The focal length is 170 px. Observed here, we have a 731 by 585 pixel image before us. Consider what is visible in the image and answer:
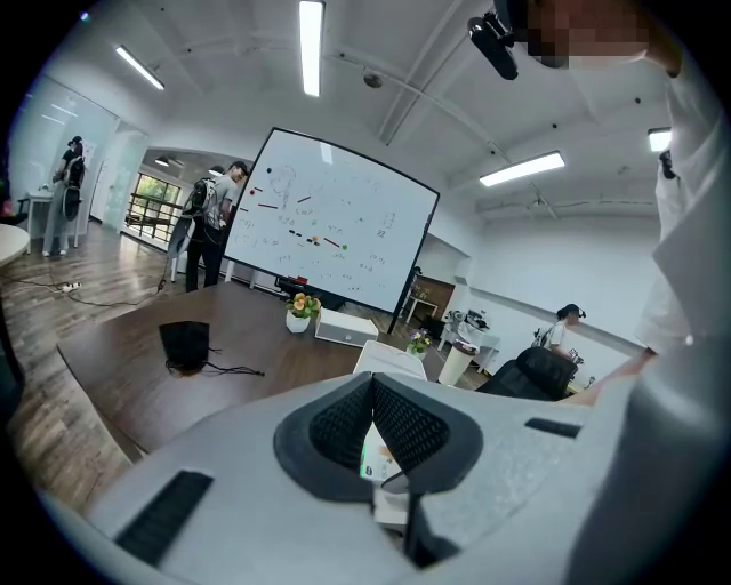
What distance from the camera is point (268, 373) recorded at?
1.183ft

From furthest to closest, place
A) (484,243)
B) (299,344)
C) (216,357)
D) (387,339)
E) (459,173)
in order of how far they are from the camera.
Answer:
(484,243) → (459,173) → (387,339) → (299,344) → (216,357)

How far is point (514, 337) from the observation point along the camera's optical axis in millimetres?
2338

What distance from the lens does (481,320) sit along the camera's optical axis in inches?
101.14

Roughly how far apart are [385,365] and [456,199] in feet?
13.248

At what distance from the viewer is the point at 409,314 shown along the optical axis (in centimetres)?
464.8

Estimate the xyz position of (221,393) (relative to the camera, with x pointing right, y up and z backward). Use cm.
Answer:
(-28.3, -20.2, -24.3)

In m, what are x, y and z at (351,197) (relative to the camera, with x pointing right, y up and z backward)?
(-0.094, 0.546, -0.944)

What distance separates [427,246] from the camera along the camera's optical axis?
13.404 feet

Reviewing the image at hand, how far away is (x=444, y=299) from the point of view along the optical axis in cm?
426.2

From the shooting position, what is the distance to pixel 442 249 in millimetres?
4102

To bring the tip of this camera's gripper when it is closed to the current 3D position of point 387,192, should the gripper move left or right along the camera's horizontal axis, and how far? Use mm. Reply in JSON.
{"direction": "right", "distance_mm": 117}

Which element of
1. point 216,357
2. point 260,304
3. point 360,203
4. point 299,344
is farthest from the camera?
point 360,203

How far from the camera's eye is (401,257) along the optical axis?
106.1 cm

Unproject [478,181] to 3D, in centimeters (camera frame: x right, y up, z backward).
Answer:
(202.1, 198.3, -252.4)

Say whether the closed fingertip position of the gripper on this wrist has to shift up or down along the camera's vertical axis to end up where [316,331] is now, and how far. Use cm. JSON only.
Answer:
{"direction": "down", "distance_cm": 10.4}

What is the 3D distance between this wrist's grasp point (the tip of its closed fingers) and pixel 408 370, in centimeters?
40.3

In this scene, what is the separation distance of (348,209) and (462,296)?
3.697m

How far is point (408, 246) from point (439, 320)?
10.590 feet

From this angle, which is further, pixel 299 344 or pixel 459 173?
pixel 459 173

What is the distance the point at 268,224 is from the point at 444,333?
11.701ft

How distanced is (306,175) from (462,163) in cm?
320.5

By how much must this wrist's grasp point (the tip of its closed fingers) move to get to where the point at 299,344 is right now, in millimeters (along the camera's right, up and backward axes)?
(-230, -128, -423)

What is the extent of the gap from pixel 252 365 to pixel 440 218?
3.844 m

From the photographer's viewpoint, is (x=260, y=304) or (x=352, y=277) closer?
(x=260, y=304)

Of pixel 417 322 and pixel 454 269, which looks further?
pixel 417 322

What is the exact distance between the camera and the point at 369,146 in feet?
8.768
